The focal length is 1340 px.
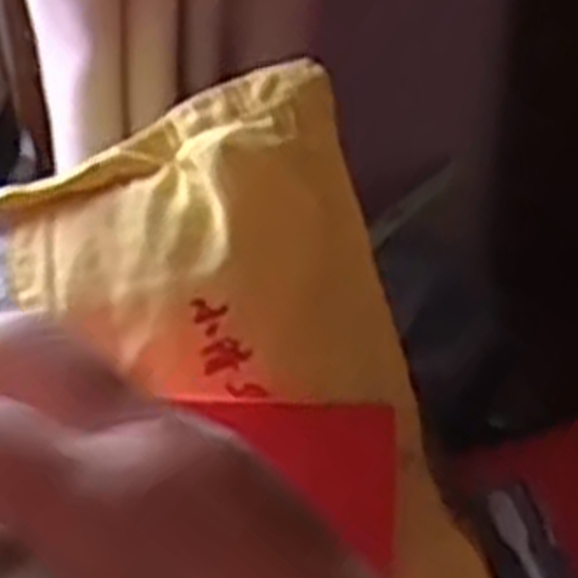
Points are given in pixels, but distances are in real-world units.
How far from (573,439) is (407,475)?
0.193m

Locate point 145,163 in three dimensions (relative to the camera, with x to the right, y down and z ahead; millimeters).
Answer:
(-49, -43, 466)

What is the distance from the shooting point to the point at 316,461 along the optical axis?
47.0cm

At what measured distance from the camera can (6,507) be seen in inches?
9.85

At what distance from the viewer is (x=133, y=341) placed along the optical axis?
0.462 m

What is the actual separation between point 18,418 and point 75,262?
0.707 ft

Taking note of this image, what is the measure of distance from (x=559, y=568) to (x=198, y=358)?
23.5 centimetres

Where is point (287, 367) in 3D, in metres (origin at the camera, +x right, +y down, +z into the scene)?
(-0.001, 0.028, 0.468)

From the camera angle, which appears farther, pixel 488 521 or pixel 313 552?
pixel 488 521

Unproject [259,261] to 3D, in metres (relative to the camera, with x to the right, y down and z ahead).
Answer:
(-0.010, -0.009, 0.458)

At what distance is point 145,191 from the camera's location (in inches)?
18.30

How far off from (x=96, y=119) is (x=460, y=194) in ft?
0.871

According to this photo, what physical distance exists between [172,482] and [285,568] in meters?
0.029

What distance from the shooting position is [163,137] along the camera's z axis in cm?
47.1

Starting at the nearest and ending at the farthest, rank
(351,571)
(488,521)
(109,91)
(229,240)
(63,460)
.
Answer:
1. (63,460)
2. (351,571)
3. (229,240)
4. (109,91)
5. (488,521)

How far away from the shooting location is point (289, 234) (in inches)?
18.15

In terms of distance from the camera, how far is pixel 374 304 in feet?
1.585

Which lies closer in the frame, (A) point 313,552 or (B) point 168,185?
(A) point 313,552

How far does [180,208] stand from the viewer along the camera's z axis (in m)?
0.456

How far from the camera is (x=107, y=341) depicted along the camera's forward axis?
0.464 meters

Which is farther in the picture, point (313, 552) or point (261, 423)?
point (261, 423)

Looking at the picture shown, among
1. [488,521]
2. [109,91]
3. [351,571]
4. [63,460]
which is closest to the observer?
[63,460]

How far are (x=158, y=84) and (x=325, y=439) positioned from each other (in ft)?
0.511
